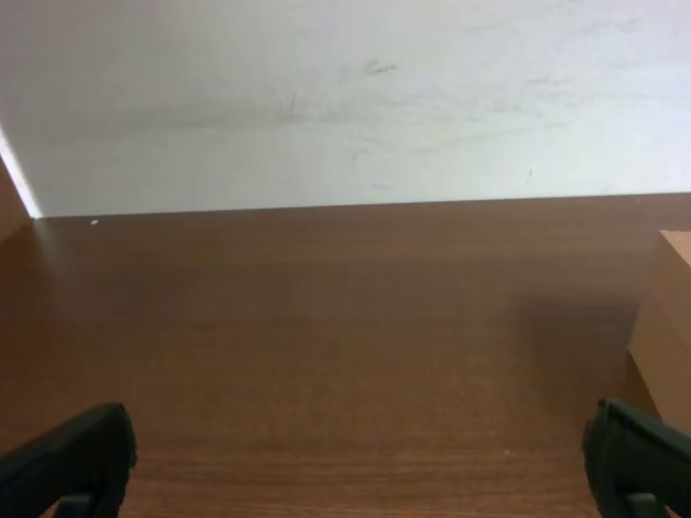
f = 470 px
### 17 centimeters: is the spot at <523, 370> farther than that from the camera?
Yes

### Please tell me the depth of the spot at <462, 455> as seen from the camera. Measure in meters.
About 0.277 meters

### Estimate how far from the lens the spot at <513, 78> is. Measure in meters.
About 0.534 meters

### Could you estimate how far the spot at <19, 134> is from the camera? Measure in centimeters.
About 64.7 centimeters

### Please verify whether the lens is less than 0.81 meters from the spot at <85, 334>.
Yes

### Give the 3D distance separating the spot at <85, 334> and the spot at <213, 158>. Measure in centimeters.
About 29.0 centimeters

